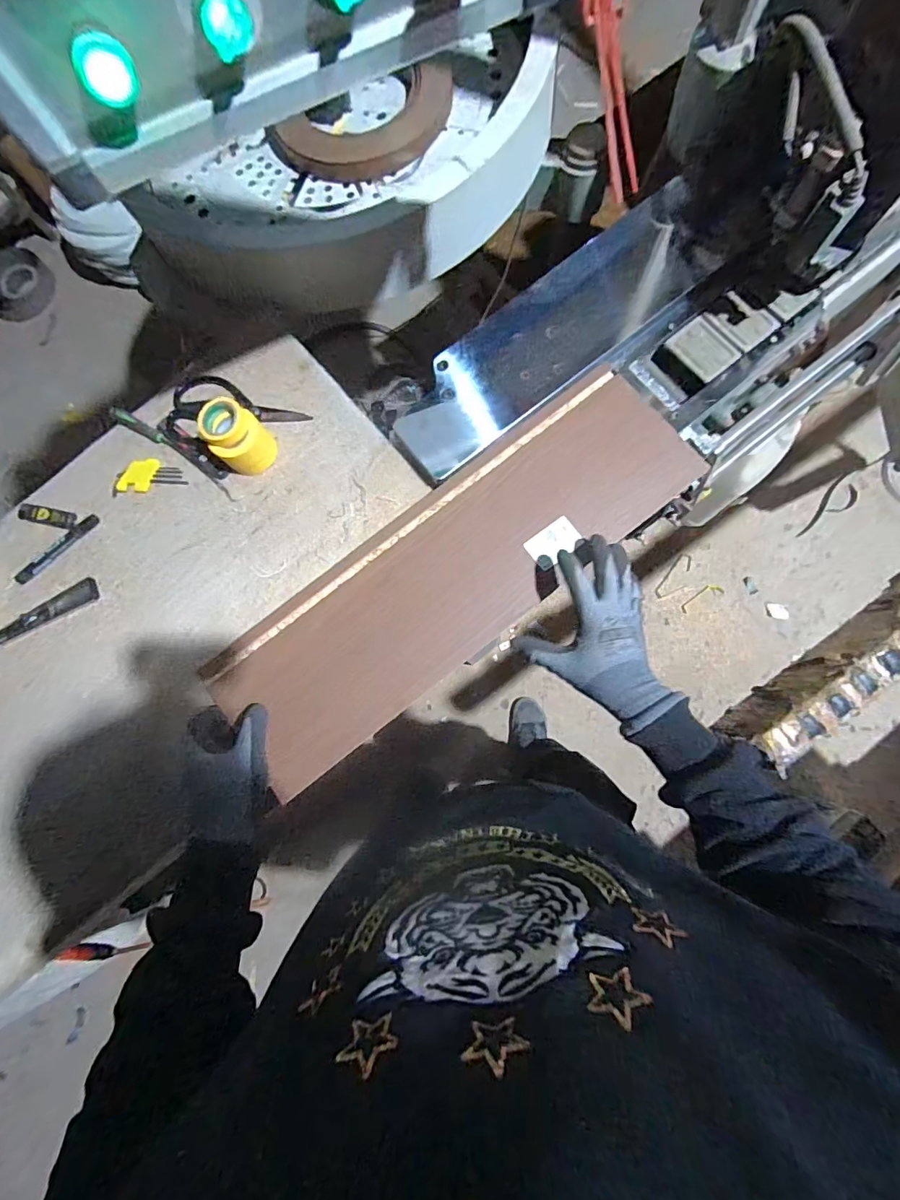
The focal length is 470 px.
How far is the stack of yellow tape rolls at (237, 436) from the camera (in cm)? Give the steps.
Opposite edges: (203, 404), (269, 469)
Physical size ≈ 11.7 cm
Size in the image = √((269 − 203)² + (469 − 404)²) = 93 px
Depth = focal length × physical size ÷ size in the image = 470 × 11.7 ÷ 93 = 59.1 cm
